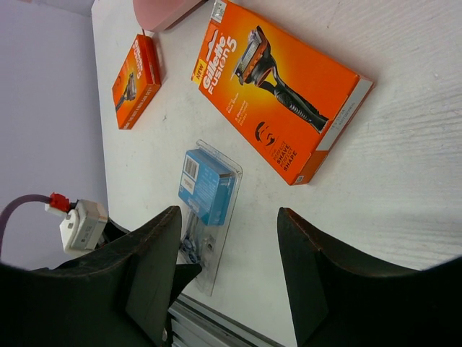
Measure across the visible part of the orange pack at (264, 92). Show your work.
Actual span: about 9.6 cm
Edges: (241, 133), (296, 39)
Span in pixels = sqrt((296 - 241)^2 + (133 - 39)^2) = 109 px
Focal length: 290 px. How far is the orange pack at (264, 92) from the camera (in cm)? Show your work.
Distance from the camera = focal length * actual span / span in pixels = 290 * 9.6 / 109 = 25.5 cm
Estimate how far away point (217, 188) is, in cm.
32.6
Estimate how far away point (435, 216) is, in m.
0.177
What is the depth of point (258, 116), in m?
0.262
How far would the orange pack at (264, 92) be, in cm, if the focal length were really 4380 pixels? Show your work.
Distance from the camera = focal length * actual span / span in pixels = 4380 * 9.6 / 109 = 385.8 cm
